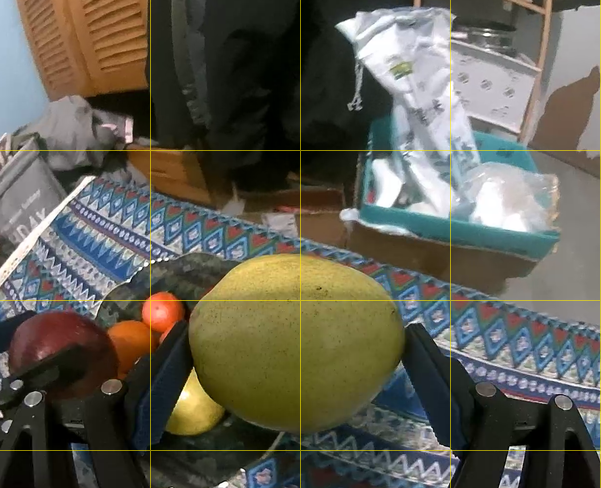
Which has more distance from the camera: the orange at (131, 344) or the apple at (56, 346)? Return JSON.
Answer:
{"value": "orange"}
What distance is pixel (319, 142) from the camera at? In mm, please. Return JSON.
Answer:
{"value_mm": 578}
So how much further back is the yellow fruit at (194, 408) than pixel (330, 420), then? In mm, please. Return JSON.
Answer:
{"value_mm": 118}
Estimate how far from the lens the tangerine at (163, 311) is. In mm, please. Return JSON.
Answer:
{"value_mm": 281}
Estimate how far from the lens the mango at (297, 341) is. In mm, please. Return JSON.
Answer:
{"value_mm": 82}
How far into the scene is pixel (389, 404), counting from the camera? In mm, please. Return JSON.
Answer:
{"value_mm": 230}
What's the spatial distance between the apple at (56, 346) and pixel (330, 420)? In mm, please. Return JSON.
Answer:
{"value_mm": 134}
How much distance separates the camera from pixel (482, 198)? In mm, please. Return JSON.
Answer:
{"value_mm": 420}
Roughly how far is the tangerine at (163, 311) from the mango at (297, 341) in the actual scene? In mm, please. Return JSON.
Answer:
{"value_mm": 246}
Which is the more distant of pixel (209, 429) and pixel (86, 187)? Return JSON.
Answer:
{"value": "pixel (86, 187)"}
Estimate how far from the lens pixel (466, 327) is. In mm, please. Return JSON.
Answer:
{"value_mm": 271}
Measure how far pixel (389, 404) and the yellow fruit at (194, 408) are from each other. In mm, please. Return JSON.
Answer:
{"value_mm": 165}
